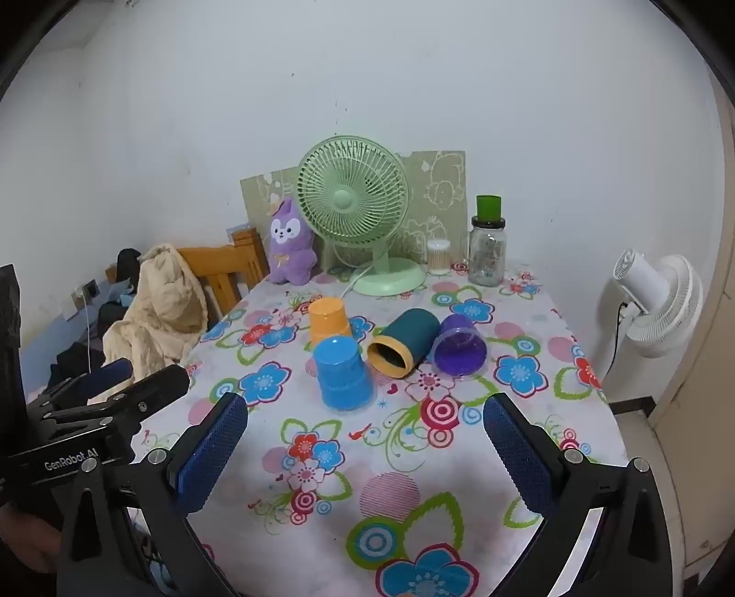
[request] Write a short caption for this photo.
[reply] Gripper facing a flowery tabletop
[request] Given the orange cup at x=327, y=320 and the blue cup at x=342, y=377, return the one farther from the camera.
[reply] orange cup
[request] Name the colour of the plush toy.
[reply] Mostly purple, with a white face
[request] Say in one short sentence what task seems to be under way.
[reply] A gripper seems to be about to pick up or arrange the cups on the table.
